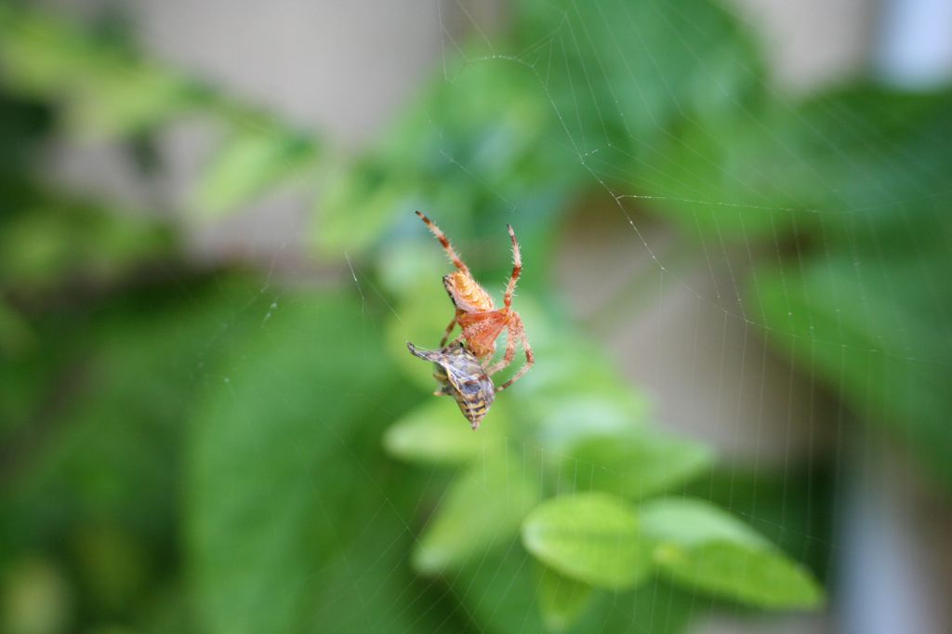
**For the orange spider located at (484,310), is its width over 0.9 in?**
no

**Quick one: depth of the orange spider located at (484,310)? Give it in inches. No need to be exact.**
6

**Tell me the distance between the camera and the wrapped prey insect located at (460,379). Give it in inches. No need to be exact.**
5

